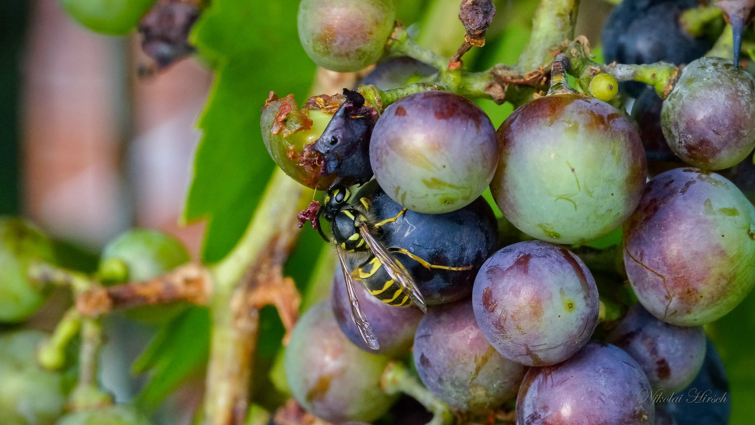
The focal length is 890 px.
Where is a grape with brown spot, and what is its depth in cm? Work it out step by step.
Location: (535, 302)
Opposite edges: (482, 265), (586, 342)
Size in pixels = sqrt((586 - 482)^2 + (342 - 265)^2) = 129 px
True size: about 1.4 cm
Distance from the camera = focal length * true size / size in pixels = 890 * 1.4 / 129 = 9.7 cm
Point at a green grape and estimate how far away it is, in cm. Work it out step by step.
Location: (294, 138)
Opposite edges: (272, 93), (312, 188)
Size in pixels = sqrt((312 - 272)^2 + (188 - 93)^2) = 103 px
True size: about 1.1 cm
Distance from the camera = focal length * true size / size in pixels = 890 * 1.1 / 103 = 9.5 cm
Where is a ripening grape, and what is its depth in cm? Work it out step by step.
Location: (568, 169)
Opposite edges: (491, 190), (641, 149)
Size in pixels = sqrt((641 - 491)^2 + (190 - 149)^2) = 156 px
True size: about 1.5 cm
Distance from the camera = focal length * true size / size in pixels = 890 * 1.5 / 156 = 8.6 cm
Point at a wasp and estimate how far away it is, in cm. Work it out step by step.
Location: (370, 257)
Opposite edges: (332, 186), (395, 305)
Size in pixels = sqrt((395 - 332)^2 + (305 - 186)^2) = 135 px
True size: about 1.6 cm
Distance from the camera = focal length * true size / size in pixels = 890 * 1.6 / 135 = 10.5 cm
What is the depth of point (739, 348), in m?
0.133
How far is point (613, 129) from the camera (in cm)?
8.9
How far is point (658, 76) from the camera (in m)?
0.098
